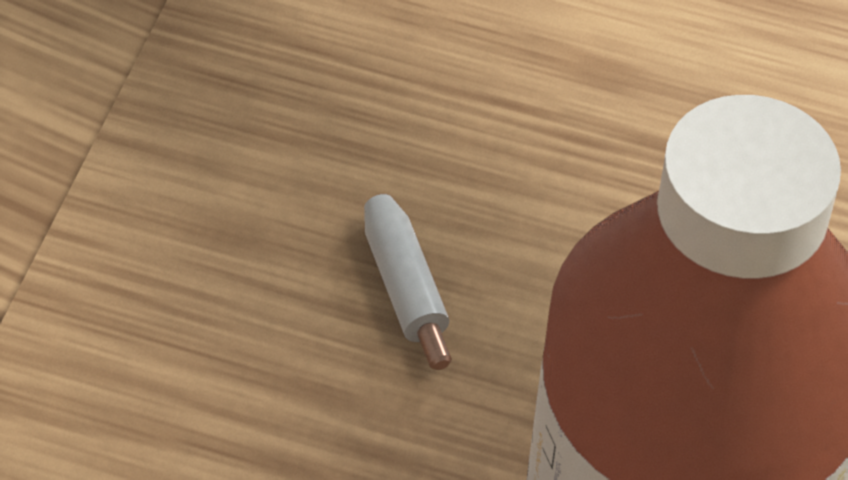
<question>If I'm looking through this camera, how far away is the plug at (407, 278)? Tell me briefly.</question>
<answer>618 millimeters or so.</answer>
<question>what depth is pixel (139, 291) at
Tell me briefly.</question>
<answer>Roughly 627 millimeters from the viewpoint.</answer>
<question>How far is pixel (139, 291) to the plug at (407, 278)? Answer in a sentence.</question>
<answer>It's about 64 millimeters.</answer>
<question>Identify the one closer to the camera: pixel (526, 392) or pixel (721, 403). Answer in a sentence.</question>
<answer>Pixel (721, 403) is in front.</answer>
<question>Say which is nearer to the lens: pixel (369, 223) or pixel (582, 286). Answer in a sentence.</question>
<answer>Pixel (582, 286) sits closer.</answer>
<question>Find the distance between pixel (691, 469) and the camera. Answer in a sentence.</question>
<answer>That's 474 millimeters.</answer>
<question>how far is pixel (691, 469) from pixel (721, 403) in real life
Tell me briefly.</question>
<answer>Roughly 15 millimeters in a straight line.</answer>
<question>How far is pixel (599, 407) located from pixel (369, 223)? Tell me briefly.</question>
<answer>Close to 163 millimeters.</answer>
